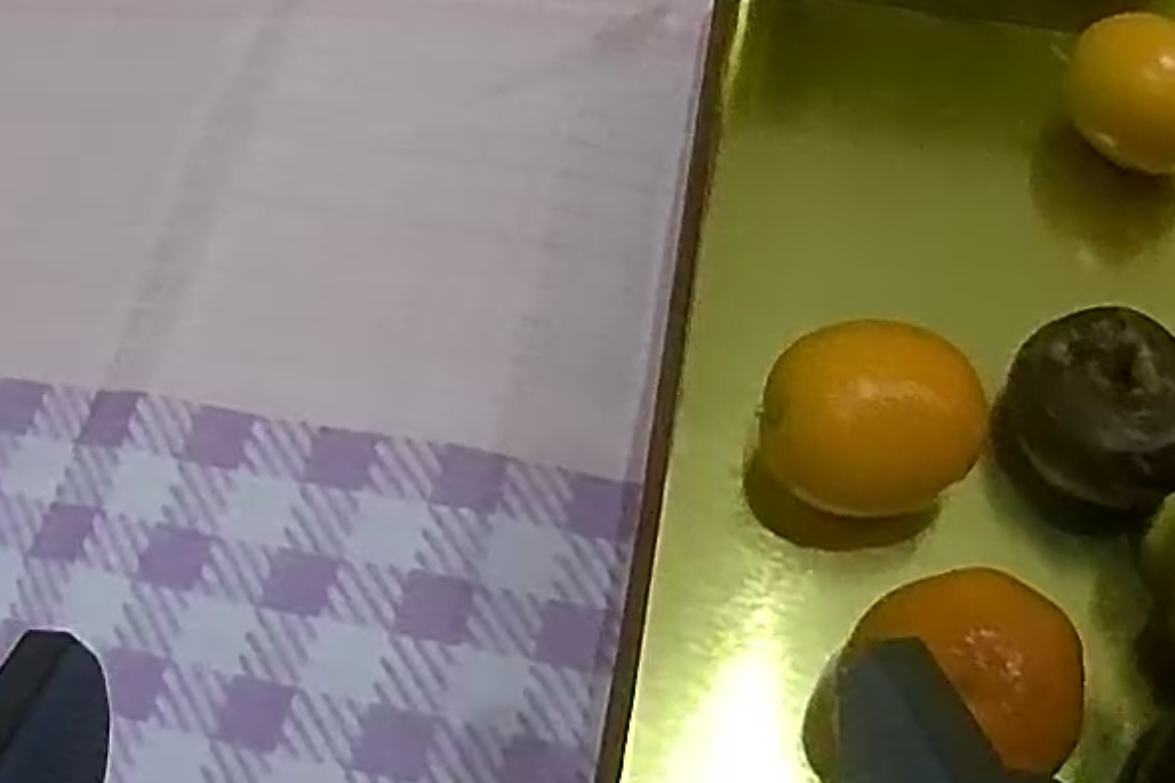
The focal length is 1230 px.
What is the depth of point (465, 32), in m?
0.305
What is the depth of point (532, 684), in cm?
21.0
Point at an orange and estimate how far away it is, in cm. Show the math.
Location: (877, 409)
Endpoints: (864, 519), (884, 319)
Size in pixels = √((884 - 864)² + (519 - 319)²) = 201 px
Real size ≈ 3.5 cm
Depth = focal length · real size / size in pixels = 1230 · 3.5 / 201 = 21.4 cm
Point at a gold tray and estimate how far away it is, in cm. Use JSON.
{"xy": [887, 158], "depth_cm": 26.8}
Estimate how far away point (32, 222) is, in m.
0.282
